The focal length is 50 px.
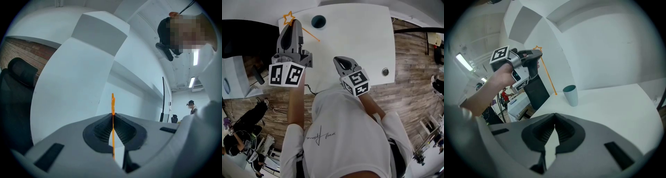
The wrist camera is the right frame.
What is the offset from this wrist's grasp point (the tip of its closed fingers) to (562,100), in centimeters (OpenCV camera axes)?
(7.3, 4.6, 31.1)

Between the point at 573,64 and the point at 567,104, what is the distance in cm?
31.6

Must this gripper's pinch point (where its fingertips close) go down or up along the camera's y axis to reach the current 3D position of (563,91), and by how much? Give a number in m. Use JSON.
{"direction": "up", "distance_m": 0.035}

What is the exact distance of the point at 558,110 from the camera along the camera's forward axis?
1.106 feet

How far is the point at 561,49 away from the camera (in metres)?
0.328

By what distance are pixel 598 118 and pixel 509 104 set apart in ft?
5.904

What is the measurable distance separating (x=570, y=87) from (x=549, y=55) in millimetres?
316

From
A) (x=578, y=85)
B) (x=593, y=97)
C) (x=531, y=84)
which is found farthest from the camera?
(x=531, y=84)

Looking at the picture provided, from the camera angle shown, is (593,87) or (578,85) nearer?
(593,87)

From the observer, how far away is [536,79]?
796 millimetres

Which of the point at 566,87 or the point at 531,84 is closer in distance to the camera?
the point at 566,87

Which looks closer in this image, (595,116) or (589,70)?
(595,116)

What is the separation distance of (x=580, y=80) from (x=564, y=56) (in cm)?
23.8

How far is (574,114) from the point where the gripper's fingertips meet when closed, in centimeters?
21.5

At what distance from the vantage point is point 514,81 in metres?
0.137

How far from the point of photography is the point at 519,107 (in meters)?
0.925

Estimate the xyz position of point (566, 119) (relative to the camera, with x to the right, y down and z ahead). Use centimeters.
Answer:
(1.9, 5.1, 7.7)

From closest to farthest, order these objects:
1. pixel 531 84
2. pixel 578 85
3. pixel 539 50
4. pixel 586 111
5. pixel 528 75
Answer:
pixel 528 75 → pixel 539 50 → pixel 586 111 → pixel 578 85 → pixel 531 84

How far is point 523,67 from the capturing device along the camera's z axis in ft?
0.470

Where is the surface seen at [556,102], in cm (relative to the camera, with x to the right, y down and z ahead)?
(1.0, 12.2, 42.8)

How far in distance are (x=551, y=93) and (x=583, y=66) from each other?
18.48 inches

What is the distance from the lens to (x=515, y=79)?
0.437ft

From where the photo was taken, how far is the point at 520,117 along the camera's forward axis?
25.56 inches

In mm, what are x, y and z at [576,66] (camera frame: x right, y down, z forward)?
(170, -174, 384)

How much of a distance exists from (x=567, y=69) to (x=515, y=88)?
0.365 m

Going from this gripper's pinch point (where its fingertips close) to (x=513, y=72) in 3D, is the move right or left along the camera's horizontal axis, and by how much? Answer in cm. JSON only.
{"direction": "left", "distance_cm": 12.2}

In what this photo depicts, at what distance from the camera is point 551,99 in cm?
50.0
